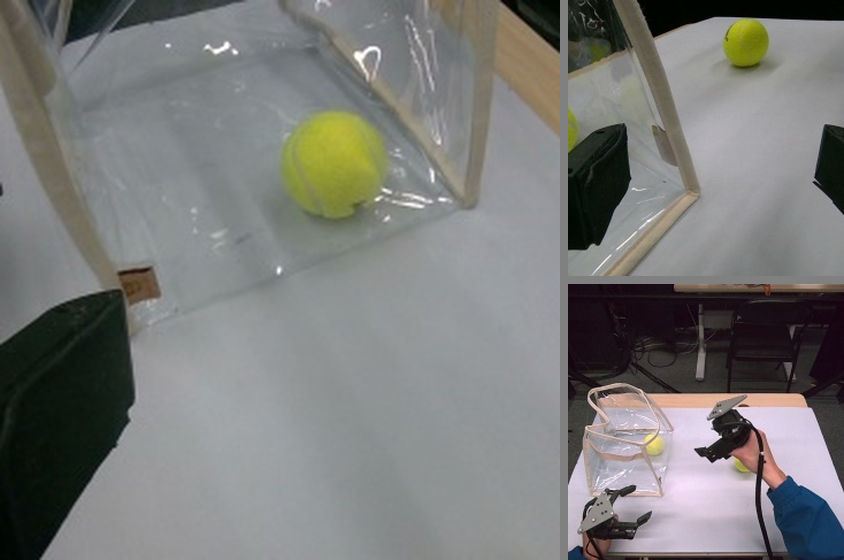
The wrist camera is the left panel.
**Question:** Can the hand, opened 3 centimetres, get around the bagged ball at x=332, y=164?
**Answer:** no

**Question:** So how far away from us is the bagged ball at x=332, y=164 in this picture, in centimeters?
**Answer:** 29.7 centimetres

